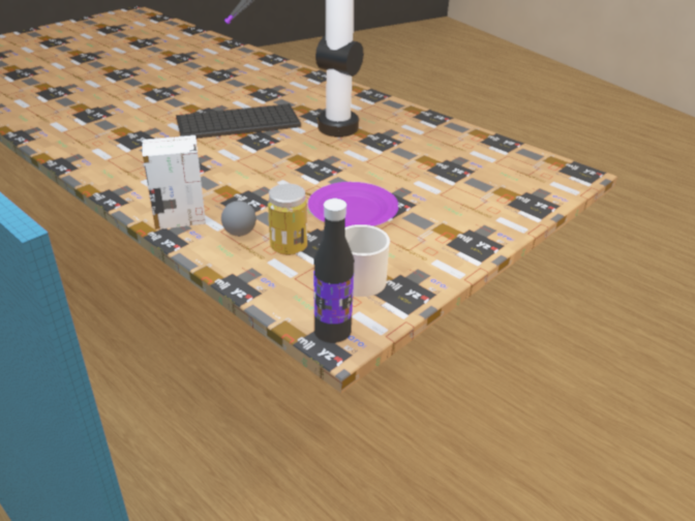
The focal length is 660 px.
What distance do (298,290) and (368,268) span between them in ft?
0.432

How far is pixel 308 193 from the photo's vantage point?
4.538 feet

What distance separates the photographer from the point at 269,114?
5.540ft

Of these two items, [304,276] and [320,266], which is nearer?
[320,266]

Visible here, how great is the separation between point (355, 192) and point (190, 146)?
0.359m

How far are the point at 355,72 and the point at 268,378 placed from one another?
0.955 meters

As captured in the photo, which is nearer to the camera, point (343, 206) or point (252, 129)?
point (343, 206)

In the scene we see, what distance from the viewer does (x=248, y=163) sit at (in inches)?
59.01

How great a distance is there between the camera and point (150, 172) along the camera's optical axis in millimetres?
1197

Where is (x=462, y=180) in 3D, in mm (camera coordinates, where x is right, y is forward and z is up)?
(252, 1459, 176)

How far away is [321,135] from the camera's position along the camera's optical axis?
1628 millimetres

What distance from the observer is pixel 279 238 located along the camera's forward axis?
46.61 inches

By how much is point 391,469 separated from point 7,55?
5.659ft

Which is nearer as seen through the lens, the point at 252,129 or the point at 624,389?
the point at 252,129

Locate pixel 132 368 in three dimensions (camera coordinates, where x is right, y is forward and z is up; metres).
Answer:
(-0.664, 2.022, -0.334)

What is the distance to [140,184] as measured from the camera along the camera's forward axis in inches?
55.49

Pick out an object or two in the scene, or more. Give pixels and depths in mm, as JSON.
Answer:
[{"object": "mug", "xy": [370, 264], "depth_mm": 1080}, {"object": "jar", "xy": [288, 219], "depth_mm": 1158}, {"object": "bottle", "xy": [333, 278], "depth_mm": 949}, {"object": "keyboard", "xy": [238, 121], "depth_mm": 1646}]

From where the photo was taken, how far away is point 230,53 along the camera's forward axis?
2.117 meters
